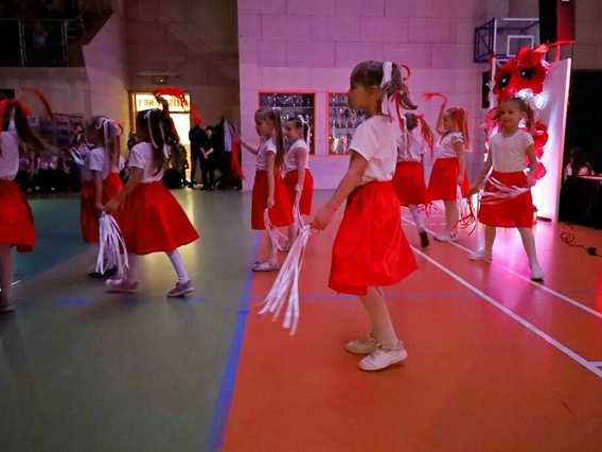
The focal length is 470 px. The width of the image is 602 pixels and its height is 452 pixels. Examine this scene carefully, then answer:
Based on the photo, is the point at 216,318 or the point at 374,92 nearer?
the point at 374,92

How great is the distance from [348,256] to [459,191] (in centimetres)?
392

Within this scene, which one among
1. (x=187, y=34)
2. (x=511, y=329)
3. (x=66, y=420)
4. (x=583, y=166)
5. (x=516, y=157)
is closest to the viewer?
(x=66, y=420)

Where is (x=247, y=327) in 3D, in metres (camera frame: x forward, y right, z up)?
(2.87, -0.33, -0.62)

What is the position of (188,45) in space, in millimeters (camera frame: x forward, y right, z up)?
(13500, -3248, 5203)

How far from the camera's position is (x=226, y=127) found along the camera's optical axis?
12.2m

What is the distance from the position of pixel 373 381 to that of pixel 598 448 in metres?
0.90

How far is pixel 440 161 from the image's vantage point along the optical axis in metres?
5.68

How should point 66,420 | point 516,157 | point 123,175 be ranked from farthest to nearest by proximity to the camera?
point 123,175
point 516,157
point 66,420

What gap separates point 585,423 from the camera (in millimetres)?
1834

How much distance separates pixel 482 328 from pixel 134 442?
2033 mm

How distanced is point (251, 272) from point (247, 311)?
104 cm

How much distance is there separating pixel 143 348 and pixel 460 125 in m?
4.27

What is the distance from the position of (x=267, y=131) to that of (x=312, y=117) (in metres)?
8.38

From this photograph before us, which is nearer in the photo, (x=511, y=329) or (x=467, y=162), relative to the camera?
(x=511, y=329)

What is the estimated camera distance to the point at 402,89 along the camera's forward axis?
2.19 meters

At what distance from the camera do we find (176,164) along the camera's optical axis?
3423 millimetres

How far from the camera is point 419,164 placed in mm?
5407

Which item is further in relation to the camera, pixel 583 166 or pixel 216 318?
pixel 583 166

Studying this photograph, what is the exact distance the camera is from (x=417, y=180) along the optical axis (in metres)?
5.27

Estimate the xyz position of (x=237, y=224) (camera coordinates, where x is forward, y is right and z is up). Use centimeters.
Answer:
(678, -91, 2)

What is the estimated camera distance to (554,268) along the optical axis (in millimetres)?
4235

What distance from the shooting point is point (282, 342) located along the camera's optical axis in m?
2.64
